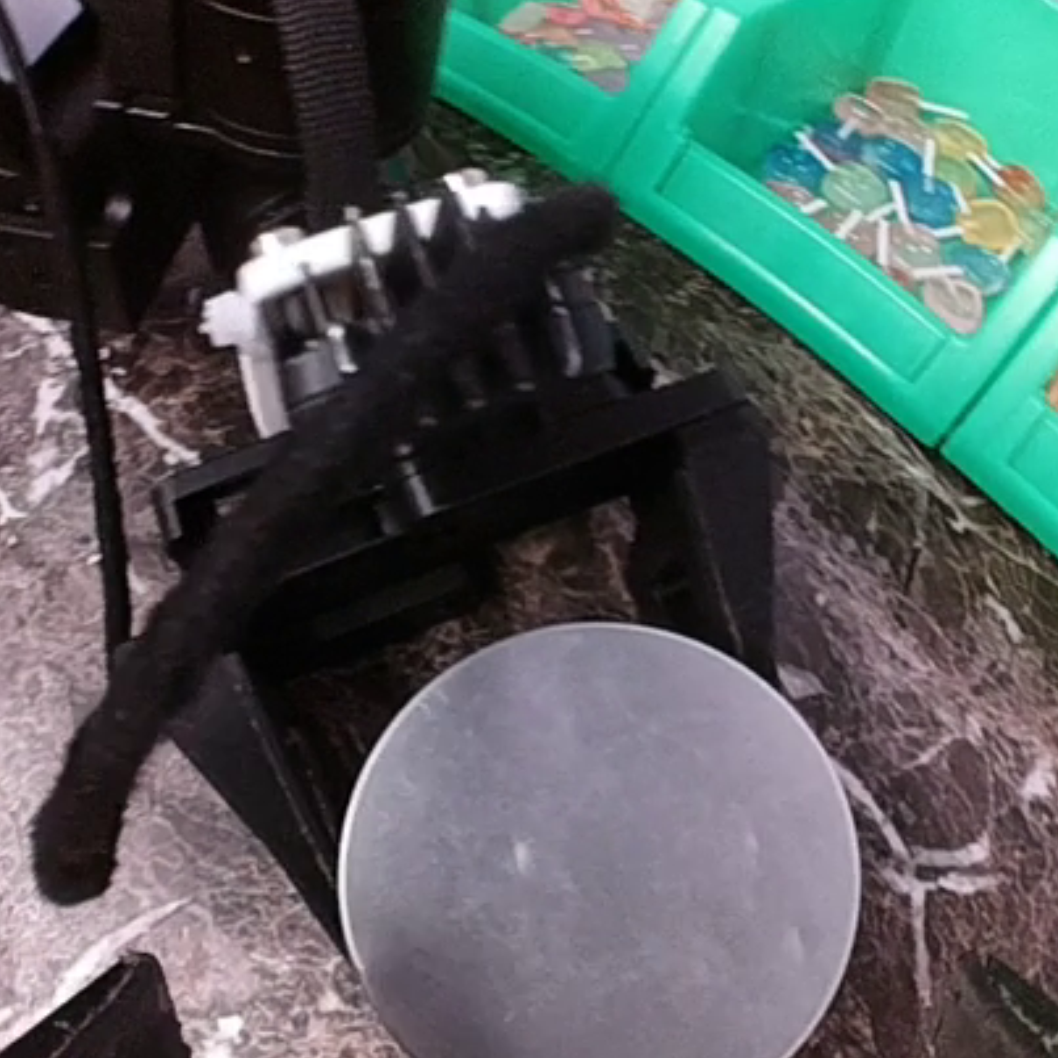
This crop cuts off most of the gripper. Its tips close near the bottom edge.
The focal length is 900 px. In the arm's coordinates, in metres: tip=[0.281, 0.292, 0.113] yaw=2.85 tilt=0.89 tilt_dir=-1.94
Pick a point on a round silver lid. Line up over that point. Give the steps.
Round silver lid: at (597, 862)
Spot straight below the gripper: (536, 1003)
Gap right in the image ≈ 0.010 m
Gap up in the image ≈ 0.023 m
Image right, in the arm's axes = (cos(yaw), sin(yaw)) = (cos(2.85), sin(2.85)) = (-0.958, 0.287)
Image up, in the arm's axes = (-sin(yaw), cos(yaw)) = (-0.287, -0.958)
Move = gap right × image right + gap up × image up = 0.010 × (-0.958, 0.287) + 0.023 × (-0.287, -0.958) = (-0.016, -0.019) m
Target = tip + move = (0.281, 0.292) + (-0.016, -0.019) = (0.265, 0.273) m
Distance to move = √((-0.016)² + (-0.019)²) = 0.025 m
Already lined up (within 0.02 m)? 0.025 ≥ 0.02, so no
